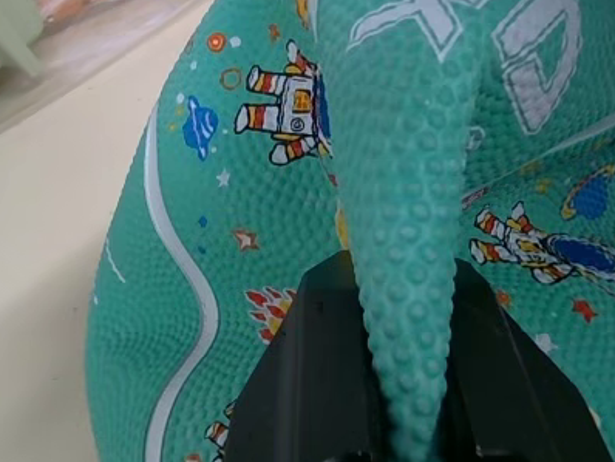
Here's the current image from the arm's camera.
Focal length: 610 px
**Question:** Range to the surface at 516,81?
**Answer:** 92 mm

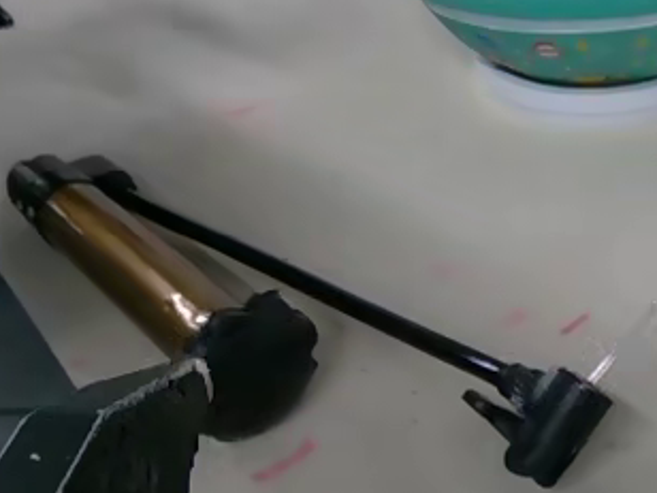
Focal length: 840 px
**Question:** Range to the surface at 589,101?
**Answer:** 338 mm

